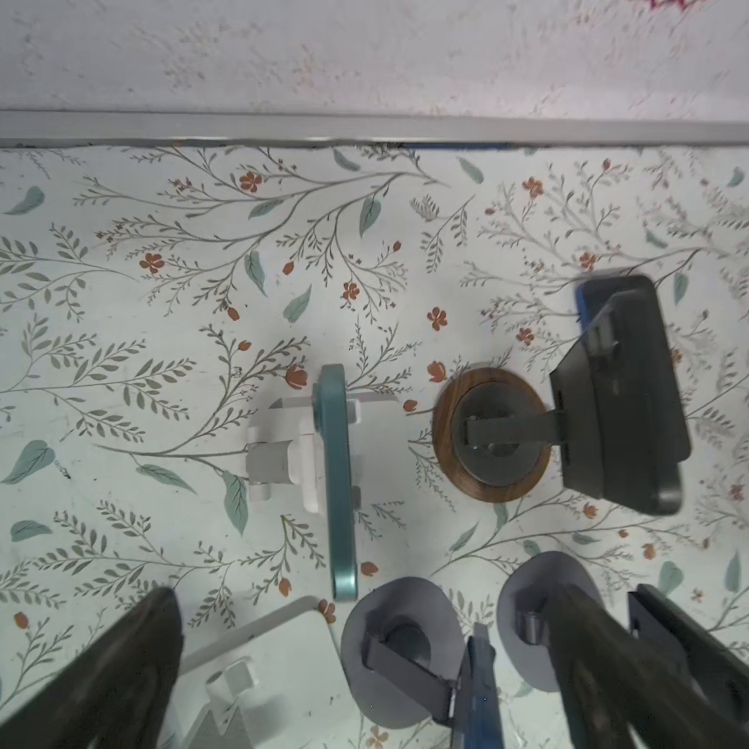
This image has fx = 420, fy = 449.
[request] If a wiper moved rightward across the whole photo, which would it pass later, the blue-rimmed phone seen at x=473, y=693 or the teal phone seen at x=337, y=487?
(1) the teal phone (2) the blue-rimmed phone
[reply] (2)
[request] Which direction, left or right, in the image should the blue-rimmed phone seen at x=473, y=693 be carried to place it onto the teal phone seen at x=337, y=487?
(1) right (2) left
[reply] (2)
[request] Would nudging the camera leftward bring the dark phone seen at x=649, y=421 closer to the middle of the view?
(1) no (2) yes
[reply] (1)
